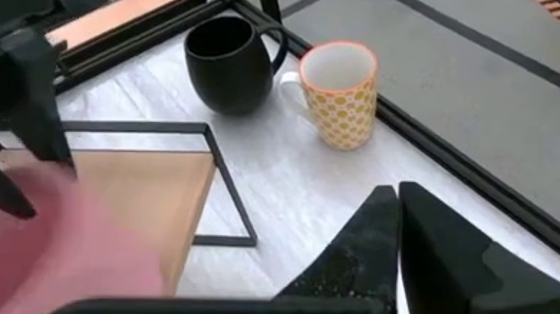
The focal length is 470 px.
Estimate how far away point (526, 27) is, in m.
2.063
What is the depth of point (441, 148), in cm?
52.9
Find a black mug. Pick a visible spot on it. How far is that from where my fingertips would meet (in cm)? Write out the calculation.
Where the fingertips would meet: pixel (390, 203), depth ≈ 10.9 cm
Black mug: pixel (233, 69), depth ≈ 54.6 cm
Ahead = object depth − fingertip depth = 54.6 − 10.9 = 43.7 cm
Right of the fingertips ≈ -14.2 cm
Down from the fingertips ≈ -8.3 cm
Distance = √(ahead² + right² + down²) = √(43.7² + (-14.2)² + (-8.3)²) = 46.7 cm
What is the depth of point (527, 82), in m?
1.823
